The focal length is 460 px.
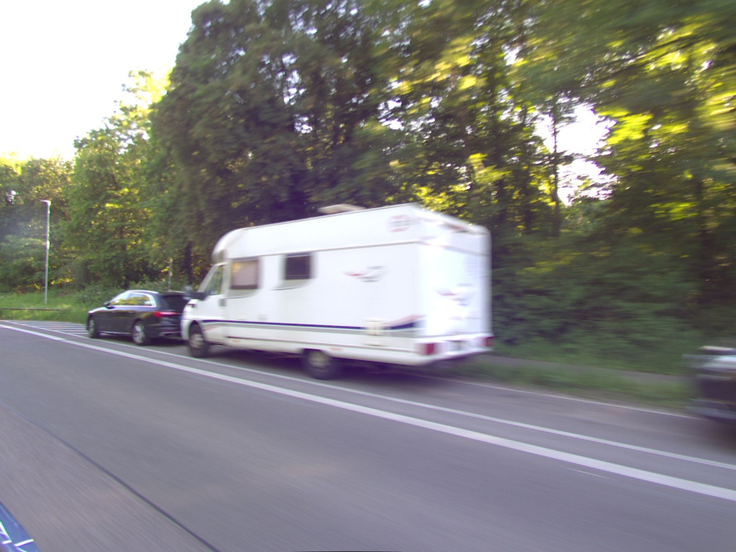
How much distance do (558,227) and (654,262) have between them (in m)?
3.02

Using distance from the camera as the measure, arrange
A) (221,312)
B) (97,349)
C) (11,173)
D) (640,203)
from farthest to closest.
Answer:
(11,173)
(640,203)
(97,349)
(221,312)

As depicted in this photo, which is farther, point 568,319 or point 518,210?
point 518,210

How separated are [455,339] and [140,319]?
9078 mm

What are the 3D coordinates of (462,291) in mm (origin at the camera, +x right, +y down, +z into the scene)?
(1483, 236, 7311)

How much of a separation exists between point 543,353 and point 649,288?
2802 millimetres

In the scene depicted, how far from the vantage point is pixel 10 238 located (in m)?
44.0

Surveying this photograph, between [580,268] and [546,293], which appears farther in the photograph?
[580,268]

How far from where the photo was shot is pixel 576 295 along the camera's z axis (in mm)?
11558

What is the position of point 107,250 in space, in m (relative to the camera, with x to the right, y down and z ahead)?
(-18.61, -1.78, 32.13)

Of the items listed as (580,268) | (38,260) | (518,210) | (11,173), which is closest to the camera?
(580,268)

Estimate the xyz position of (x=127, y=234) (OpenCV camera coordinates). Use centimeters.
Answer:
(-2033, -341, 3796)

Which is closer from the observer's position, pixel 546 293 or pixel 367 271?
pixel 367 271

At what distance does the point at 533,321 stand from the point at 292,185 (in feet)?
31.2

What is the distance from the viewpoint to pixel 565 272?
12581 millimetres

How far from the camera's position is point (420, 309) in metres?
6.37

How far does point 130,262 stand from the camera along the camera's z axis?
1238 inches

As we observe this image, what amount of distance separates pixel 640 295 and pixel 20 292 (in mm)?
56285

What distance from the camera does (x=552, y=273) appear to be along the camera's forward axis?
12.3 metres

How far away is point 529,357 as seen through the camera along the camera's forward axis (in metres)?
11.1

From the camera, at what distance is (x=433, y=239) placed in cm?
659

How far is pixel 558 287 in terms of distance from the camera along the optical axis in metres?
12.1

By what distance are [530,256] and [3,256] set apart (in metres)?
59.4
